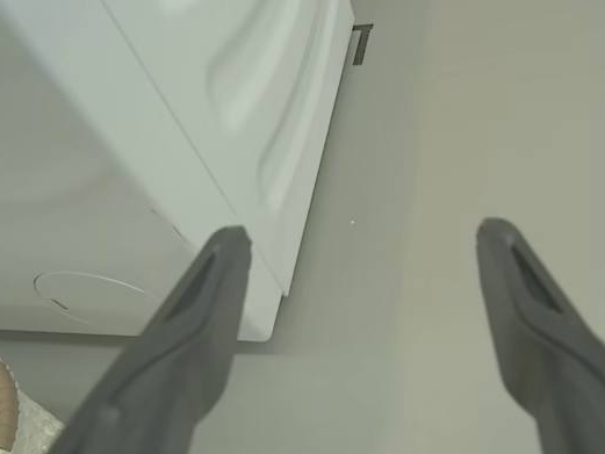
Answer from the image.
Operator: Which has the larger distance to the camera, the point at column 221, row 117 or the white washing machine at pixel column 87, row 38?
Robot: Looks like the point at column 221, row 117.
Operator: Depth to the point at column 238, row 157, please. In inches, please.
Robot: Close to 16.3 inches.
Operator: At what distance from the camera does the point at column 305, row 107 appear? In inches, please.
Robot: Somewhere near 21.2 inches.
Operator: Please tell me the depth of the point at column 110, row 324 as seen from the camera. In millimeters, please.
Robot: Approximately 493 millimeters.
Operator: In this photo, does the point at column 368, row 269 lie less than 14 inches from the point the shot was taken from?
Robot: no
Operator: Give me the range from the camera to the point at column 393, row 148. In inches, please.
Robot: Somewhere near 23.2 inches.
